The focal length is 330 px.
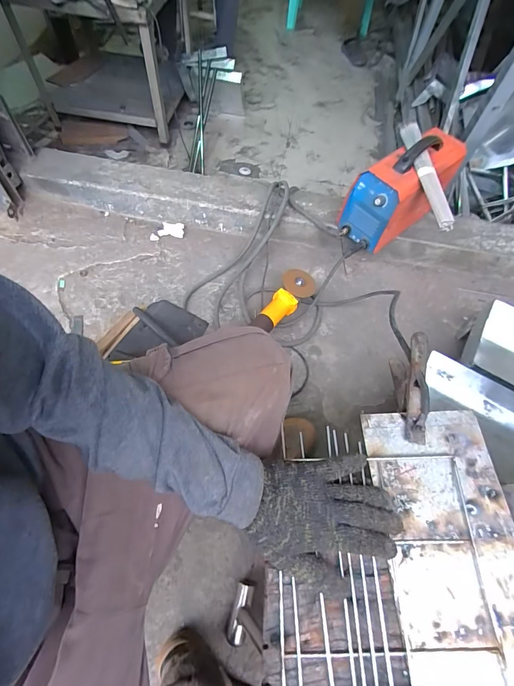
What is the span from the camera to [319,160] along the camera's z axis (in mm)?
1809

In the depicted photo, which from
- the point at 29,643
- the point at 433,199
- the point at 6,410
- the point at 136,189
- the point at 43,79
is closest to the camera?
the point at 6,410

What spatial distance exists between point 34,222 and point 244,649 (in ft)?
4.235

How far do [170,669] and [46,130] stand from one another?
7.399 ft

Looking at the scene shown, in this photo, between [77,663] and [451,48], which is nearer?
[77,663]

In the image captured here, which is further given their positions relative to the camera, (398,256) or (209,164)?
(209,164)

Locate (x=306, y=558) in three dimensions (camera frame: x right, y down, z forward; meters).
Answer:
(0.051, 0.225, 0.346)

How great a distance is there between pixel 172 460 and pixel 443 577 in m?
0.330

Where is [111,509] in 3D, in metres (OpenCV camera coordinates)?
(-0.150, 0.171, 0.341)

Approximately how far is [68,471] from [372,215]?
887mm

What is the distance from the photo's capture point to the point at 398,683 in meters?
0.331

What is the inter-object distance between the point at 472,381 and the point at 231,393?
690 millimetres

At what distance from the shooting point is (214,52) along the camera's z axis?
1.601m

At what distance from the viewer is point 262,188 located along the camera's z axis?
105.9cm

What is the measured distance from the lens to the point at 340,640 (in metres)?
0.345

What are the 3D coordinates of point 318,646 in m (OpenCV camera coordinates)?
(0.064, 0.313, 0.342)

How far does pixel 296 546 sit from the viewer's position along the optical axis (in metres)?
0.336

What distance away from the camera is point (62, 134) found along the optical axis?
1746mm

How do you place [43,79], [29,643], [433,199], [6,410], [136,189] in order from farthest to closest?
[43,79]
[136,189]
[433,199]
[29,643]
[6,410]

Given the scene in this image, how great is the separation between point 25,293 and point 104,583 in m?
0.274

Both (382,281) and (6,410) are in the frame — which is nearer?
(6,410)

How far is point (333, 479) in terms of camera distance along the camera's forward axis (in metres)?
0.390

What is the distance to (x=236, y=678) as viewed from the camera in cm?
62.5
